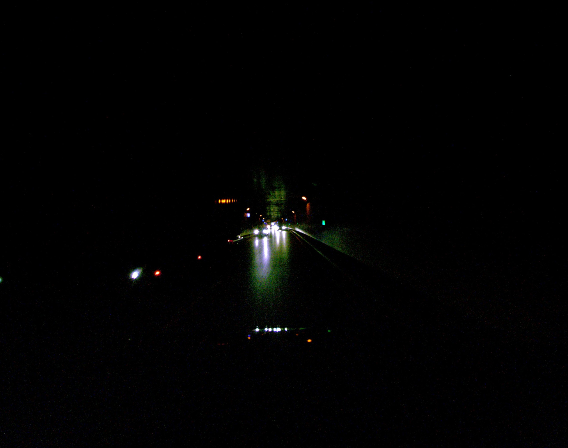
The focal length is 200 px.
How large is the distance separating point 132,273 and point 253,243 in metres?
15.5

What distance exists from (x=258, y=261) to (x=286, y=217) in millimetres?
68242

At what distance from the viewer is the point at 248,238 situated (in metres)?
25.9

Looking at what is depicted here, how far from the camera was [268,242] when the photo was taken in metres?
19.5

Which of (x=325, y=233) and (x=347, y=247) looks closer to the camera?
(x=347, y=247)

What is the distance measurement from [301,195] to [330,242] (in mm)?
10502

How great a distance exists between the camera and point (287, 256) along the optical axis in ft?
33.3

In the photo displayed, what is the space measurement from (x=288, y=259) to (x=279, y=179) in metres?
5.83

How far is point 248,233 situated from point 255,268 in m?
26.2

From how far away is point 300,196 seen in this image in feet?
72.6

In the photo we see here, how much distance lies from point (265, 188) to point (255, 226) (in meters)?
27.1

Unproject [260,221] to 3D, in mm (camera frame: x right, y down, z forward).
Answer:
(-6874, -1447, 56425)

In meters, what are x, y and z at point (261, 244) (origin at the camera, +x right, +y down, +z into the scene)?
(-2.13, 1.58, 17.63)

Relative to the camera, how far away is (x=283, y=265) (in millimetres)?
7989

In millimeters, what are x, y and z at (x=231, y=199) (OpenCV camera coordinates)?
(-2365, -1183, 8849)

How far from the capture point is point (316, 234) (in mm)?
16821

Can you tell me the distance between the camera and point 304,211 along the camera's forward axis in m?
27.3

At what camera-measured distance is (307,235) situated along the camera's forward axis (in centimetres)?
2351

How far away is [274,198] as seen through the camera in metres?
22.7
